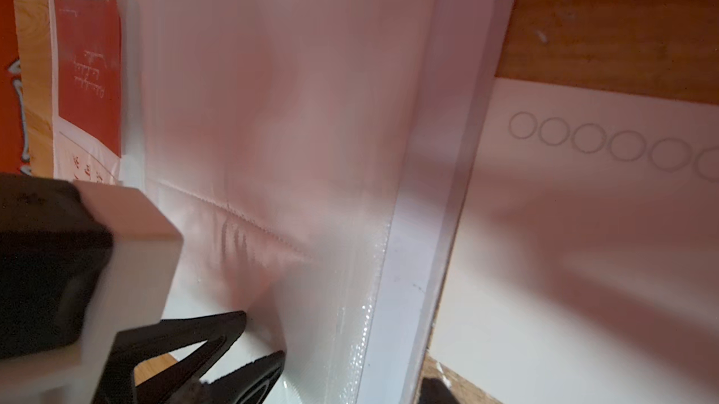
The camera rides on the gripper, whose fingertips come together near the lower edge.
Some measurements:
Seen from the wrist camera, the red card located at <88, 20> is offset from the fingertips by 16.7 cm left.
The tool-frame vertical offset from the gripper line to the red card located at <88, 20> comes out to 6.5 cm up.
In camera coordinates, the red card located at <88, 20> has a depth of 27.4 cm.
